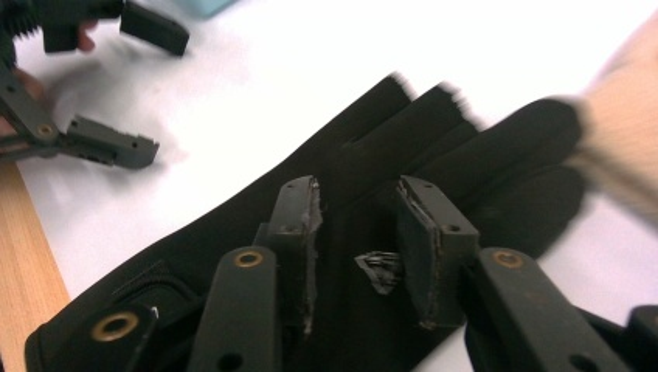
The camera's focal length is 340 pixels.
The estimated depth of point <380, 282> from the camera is 13 cm.
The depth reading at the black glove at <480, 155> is 15 cm.
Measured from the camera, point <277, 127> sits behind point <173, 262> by 4 cm.
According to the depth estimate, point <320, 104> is 20 cm from the camera.
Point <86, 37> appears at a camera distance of 21 cm.
